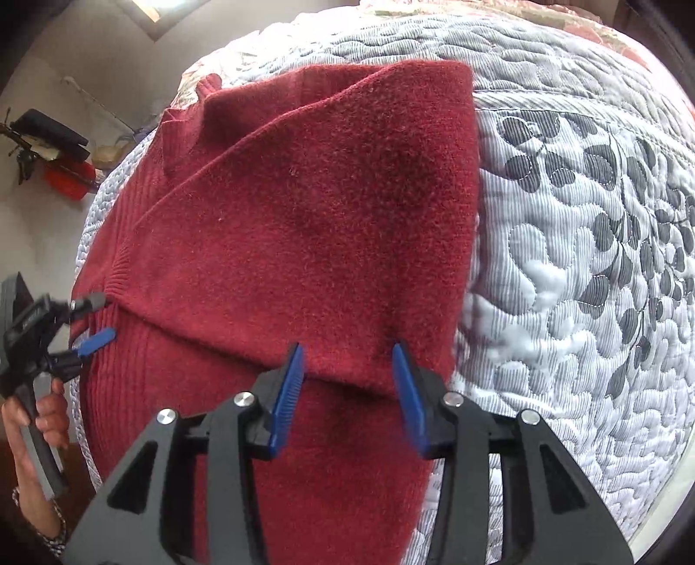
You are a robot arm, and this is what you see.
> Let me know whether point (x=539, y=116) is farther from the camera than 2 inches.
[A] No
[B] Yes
[B] Yes
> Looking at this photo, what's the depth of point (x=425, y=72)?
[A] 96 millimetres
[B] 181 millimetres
[A] 96 millimetres
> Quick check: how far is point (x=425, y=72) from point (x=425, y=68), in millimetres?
3 millimetres.
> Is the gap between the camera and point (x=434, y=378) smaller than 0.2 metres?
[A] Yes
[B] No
[A] Yes
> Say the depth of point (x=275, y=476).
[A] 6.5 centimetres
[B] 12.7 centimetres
[B] 12.7 centimetres
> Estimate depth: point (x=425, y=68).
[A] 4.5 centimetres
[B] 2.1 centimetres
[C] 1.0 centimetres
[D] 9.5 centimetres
[D] 9.5 centimetres
